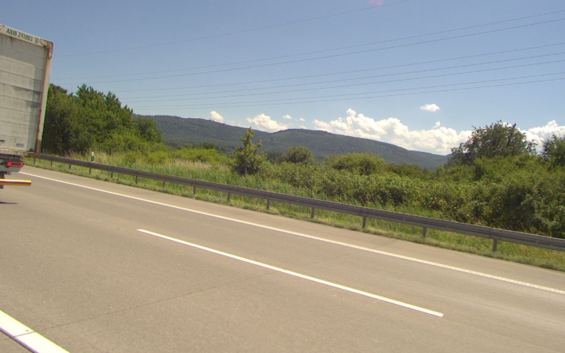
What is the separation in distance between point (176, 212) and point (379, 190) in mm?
13008

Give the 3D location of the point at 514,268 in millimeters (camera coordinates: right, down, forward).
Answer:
(5586, 2131, 9542)

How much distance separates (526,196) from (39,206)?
60.2ft

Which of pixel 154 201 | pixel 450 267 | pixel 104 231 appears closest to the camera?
pixel 104 231

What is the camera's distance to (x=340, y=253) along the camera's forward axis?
27.9 feet

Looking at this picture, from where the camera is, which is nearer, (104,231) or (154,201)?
(104,231)

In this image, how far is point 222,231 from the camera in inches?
375

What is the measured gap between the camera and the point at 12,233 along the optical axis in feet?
21.5

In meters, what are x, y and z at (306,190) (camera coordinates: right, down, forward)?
(1.37, 0.81, 23.35)

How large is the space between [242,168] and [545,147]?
74.0 feet

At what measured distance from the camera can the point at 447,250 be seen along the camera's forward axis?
11171 millimetres

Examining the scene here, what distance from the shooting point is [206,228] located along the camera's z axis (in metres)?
9.46

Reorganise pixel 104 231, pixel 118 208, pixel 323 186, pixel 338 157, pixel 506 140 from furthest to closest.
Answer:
1. pixel 506 140
2. pixel 338 157
3. pixel 323 186
4. pixel 118 208
5. pixel 104 231

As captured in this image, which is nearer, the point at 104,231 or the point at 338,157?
the point at 104,231

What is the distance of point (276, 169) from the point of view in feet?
93.3

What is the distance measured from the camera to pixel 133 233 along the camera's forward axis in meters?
7.89

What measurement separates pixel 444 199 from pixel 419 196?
122cm

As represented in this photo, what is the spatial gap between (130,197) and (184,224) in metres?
5.62

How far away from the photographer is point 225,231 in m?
9.50

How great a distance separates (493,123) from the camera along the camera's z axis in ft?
194

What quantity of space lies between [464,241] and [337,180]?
9986 millimetres

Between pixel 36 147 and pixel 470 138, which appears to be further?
pixel 470 138

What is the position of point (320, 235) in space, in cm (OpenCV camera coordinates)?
(105, 155, 1096)
